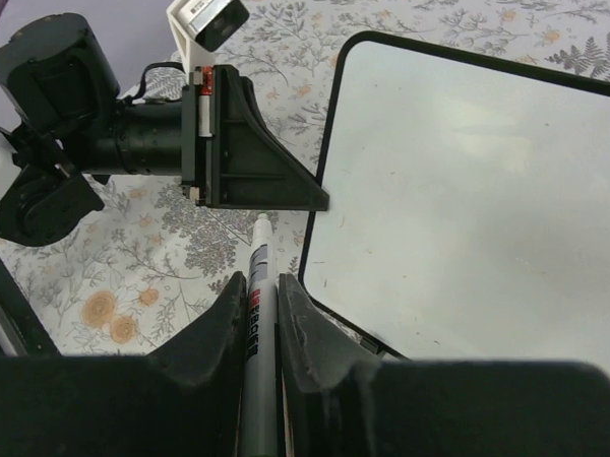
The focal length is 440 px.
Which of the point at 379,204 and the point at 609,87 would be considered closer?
the point at 609,87

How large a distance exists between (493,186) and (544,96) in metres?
0.05

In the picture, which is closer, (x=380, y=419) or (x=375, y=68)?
(x=380, y=419)

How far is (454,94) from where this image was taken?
9.89 inches

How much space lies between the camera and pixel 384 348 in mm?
338

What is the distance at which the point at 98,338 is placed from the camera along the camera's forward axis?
411 millimetres

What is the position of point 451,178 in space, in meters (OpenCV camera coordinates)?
(0.087, -0.030, 0.269)

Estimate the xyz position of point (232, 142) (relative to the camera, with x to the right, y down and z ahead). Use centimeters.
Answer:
(-5.1, -5.9, 30.2)

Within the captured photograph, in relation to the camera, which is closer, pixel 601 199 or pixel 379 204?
pixel 601 199

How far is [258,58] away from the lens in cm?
58.1

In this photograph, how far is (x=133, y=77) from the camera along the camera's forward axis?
651mm

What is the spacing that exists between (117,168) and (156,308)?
15.5 centimetres

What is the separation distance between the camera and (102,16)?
573mm

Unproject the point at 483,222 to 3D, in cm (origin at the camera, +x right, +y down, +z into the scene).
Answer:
(10.4, -0.3, 26.7)

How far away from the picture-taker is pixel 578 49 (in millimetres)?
479

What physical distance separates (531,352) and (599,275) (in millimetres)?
60

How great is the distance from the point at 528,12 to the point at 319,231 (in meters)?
0.39

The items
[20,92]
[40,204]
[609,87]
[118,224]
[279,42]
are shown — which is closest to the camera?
[609,87]

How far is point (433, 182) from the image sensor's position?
0.903 feet

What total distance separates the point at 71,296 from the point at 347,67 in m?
0.36

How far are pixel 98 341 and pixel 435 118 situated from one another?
14.10 inches

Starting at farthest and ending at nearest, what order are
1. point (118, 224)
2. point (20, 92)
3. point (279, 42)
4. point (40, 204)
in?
point (279, 42) > point (118, 224) > point (40, 204) > point (20, 92)

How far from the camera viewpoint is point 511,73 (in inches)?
9.11
